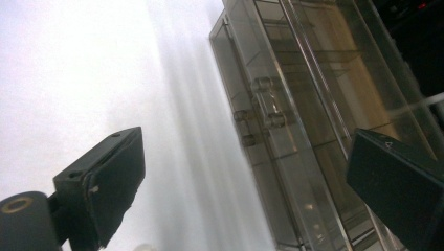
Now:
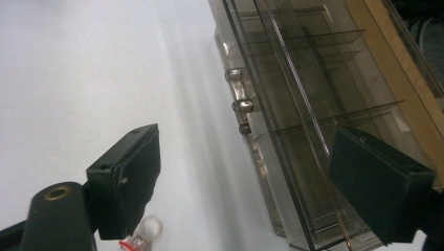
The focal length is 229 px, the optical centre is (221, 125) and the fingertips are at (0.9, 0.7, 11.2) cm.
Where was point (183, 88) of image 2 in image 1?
[177, 92]
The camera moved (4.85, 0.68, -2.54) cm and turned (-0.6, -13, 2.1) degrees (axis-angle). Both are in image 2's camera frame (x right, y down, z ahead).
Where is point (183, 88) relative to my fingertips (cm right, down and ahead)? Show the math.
Same point in image 1: (177, 92)
Lens distortion: small
With the camera's turn undone = (177, 92) rotated by (0.6, 13, -2.1) degrees = (228, 91)
Shift in x = 228 - 183 = 45 px
Pixels from centre = 228 - 221 = 7 px
Depth = (focal length * move right - pixels from centre * move ahead) / shift = (229 * 4.85 - 7 * (-2.54)) / 45 = (1110.65 - (-17.78)) / 45 = 1128.43 / 45 = 25.1 cm
Right of the camera = (x - centre x) * depth / focal length = (183 - 221) * 25.1 / 229 = -4.2 cm
Down from the camera = (y - centre y) * depth / focal length = (88 - 125) * 25.1 / 229 = -4.1 cm
From the fingertips = (right, down, depth) - fingertips = (-4.2, -4.1, 25.1) - (0.9, 0.7, 11.2) = (-5.1, -4.8, 13.9) cm
Between the fingers? no
